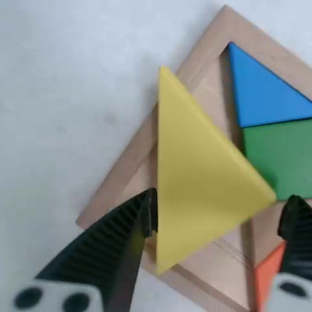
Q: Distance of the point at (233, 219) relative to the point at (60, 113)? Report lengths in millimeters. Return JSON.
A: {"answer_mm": 93}
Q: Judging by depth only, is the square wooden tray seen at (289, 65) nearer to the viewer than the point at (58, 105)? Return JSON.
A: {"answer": true}
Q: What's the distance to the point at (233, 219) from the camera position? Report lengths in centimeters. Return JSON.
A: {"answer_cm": 13}
